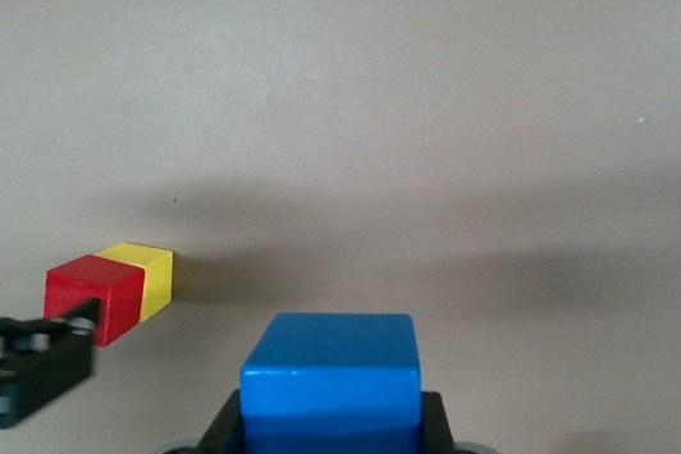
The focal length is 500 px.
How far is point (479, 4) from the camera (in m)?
0.373
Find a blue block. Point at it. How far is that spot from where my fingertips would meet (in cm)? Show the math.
Where the fingertips would meet: at (339, 420), depth ≈ 16.4 cm
Blue block: at (332, 417), depth ≈ 13.2 cm
Forward = object depth − fingertip depth = 13.2 − 16.4 = -3.2 cm
Right of the fingertips ≈ 0.0 cm
Down from the fingertips ≈ -1.2 cm
Total distance = √(forward² + right² + down²) = √((-3.2)² + 0.0² + (-1.2)²) = 3.4 cm
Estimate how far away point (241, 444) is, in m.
0.136
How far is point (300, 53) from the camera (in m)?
0.391
